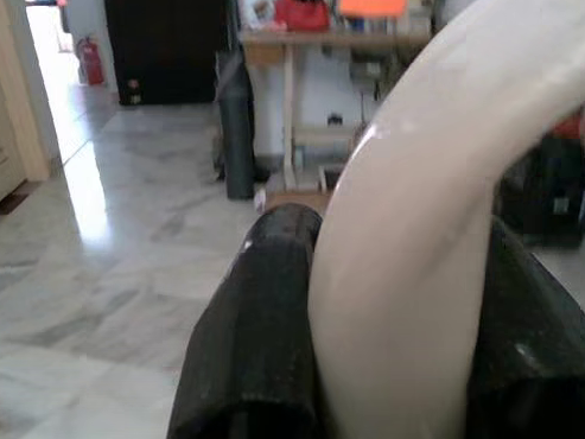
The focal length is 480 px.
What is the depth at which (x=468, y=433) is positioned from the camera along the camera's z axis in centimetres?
6.0

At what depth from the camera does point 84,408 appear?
1.046 metres

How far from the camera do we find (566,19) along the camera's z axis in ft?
0.207

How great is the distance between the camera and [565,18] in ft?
0.207

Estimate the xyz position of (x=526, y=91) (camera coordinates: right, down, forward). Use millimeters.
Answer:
(32, -17, 64)

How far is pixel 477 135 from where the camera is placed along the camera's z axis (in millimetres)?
65

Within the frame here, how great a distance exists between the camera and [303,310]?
0.064 meters

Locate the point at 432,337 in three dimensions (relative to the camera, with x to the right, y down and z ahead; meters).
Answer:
(0.016, 0.014, 0.055)

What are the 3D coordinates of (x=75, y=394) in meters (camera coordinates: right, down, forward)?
(-0.483, 0.390, 1.083)

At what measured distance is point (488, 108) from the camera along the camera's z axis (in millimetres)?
65

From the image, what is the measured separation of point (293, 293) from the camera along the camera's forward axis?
0.215 ft

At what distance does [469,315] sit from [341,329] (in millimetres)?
15

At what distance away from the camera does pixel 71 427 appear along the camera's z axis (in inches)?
39.49
